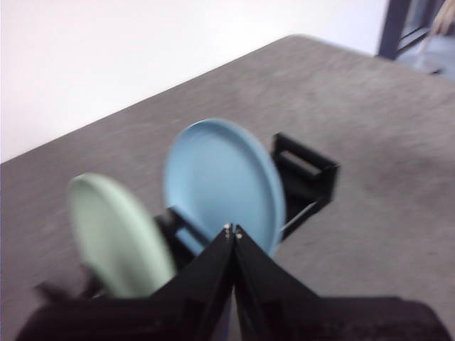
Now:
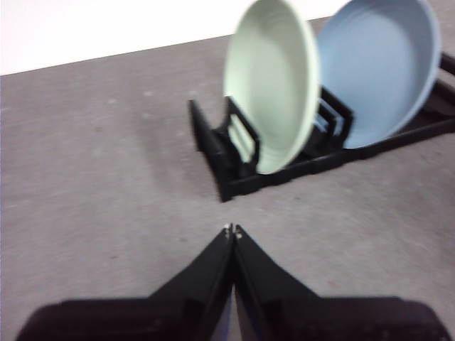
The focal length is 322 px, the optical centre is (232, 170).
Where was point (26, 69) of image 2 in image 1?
out of view
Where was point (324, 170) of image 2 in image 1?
hidden
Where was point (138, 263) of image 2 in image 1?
out of view
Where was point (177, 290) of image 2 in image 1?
on the gripper
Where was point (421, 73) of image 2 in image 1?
[269, 201]
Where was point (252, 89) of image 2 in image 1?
[109, 239]
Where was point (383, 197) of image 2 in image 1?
hidden
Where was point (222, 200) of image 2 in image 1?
out of view
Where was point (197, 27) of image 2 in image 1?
[40, 129]
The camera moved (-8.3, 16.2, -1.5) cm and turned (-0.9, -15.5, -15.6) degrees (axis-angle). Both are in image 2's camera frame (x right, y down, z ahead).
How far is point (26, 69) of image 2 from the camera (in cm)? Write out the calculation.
In image 1: out of view, so can't triangulate
Depth by eye ≈ 70.1 cm
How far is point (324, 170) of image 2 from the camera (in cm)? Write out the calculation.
In image 1: hidden, so can't triangulate
Depth by eye ≈ 44.0 cm
